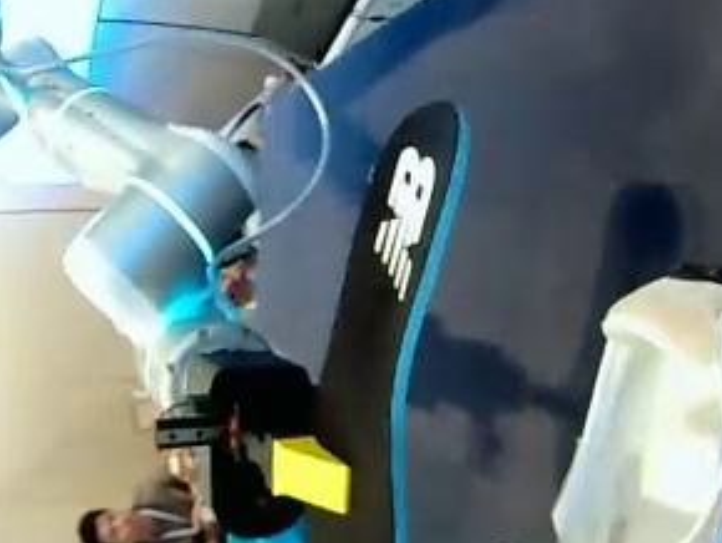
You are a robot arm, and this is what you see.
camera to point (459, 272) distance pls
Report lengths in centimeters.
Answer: About 48.3 centimeters
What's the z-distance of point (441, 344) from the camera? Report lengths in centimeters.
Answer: About 50.0 centimeters
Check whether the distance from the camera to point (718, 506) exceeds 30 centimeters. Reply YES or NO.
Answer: NO
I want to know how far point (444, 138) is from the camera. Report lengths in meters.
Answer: About 0.187 meters
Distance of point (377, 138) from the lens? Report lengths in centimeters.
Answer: About 63.1 centimeters
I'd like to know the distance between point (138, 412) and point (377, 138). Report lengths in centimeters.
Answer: About 181.3 centimeters
